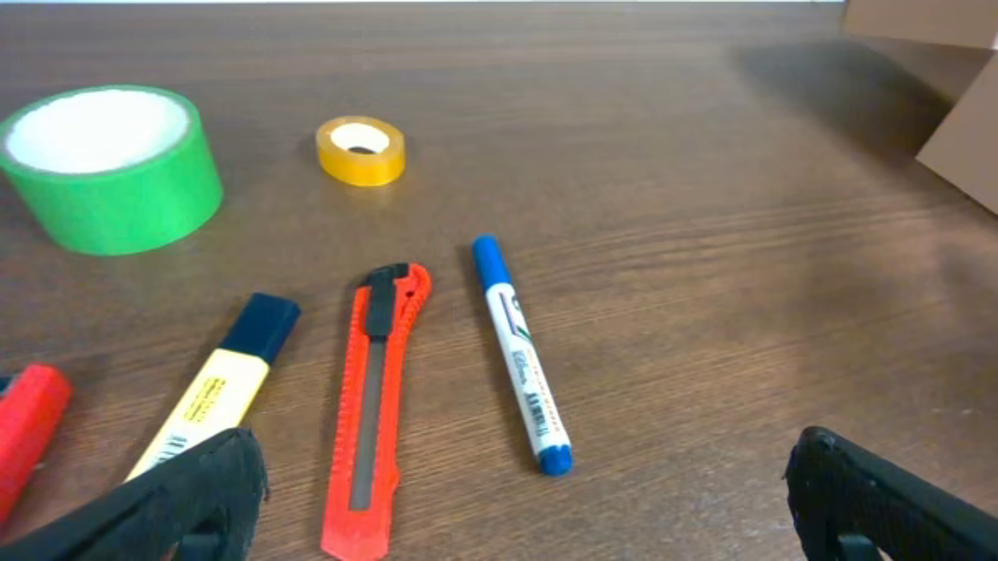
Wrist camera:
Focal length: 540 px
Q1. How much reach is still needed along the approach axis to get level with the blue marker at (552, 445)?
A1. About 9.9 cm.

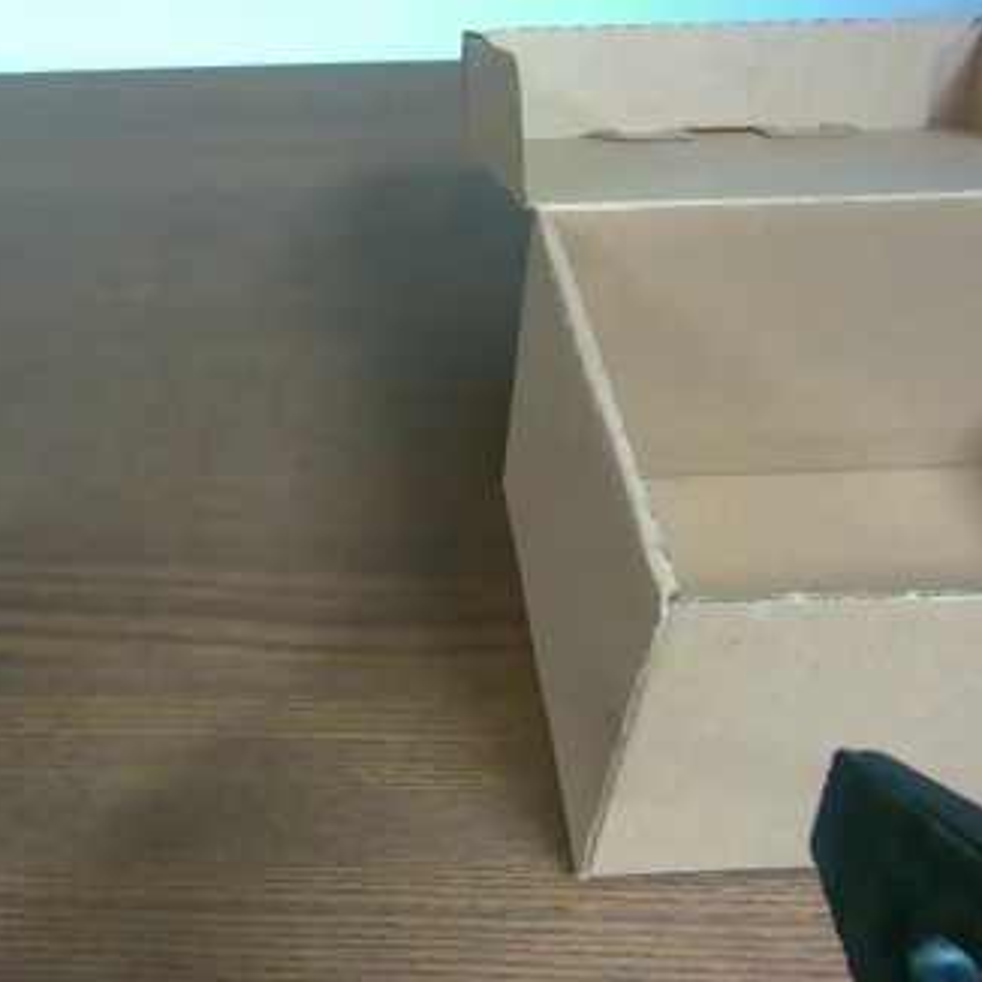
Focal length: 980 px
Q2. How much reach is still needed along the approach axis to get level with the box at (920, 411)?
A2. About 21.5 cm.

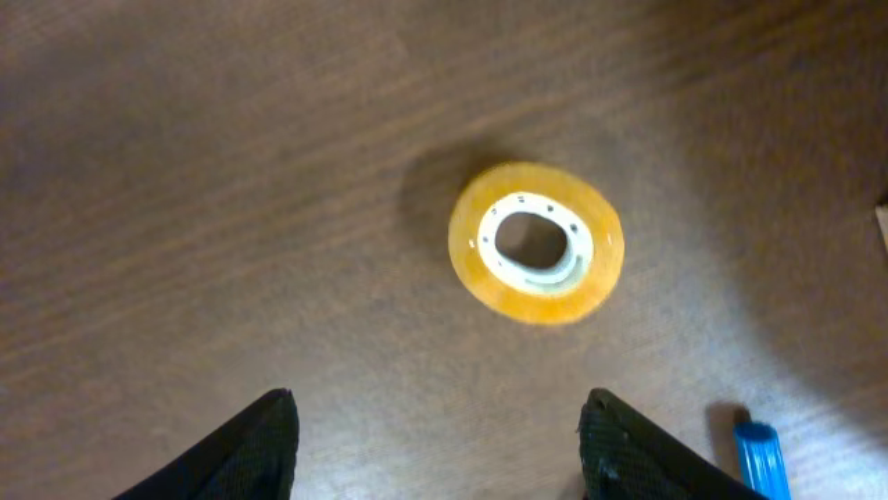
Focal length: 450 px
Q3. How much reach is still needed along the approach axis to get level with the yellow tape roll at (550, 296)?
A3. About 5.8 cm.

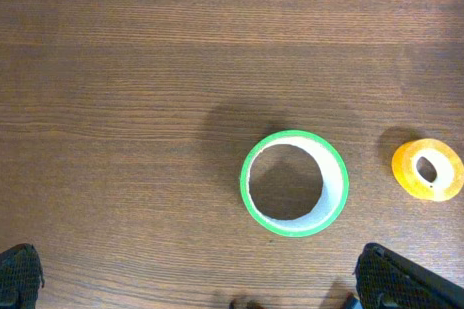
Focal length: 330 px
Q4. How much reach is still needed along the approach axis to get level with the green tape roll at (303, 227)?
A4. About 14.1 cm.

